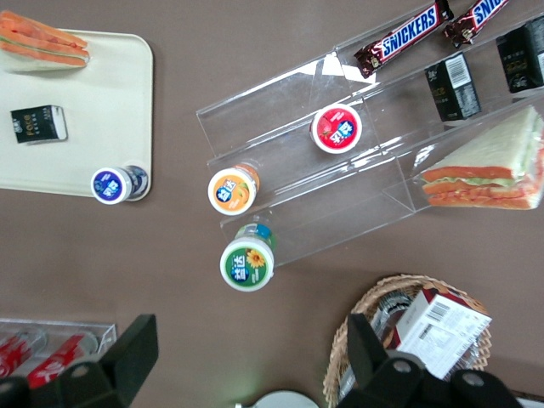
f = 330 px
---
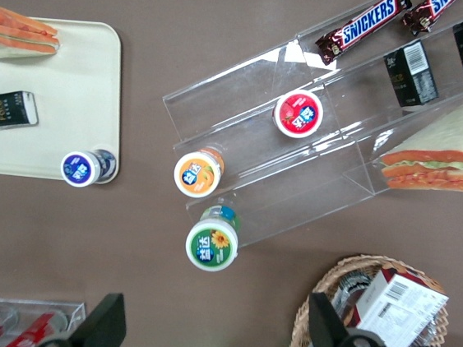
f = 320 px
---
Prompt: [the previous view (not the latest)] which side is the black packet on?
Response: right

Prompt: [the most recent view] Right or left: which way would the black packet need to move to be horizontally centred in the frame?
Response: left

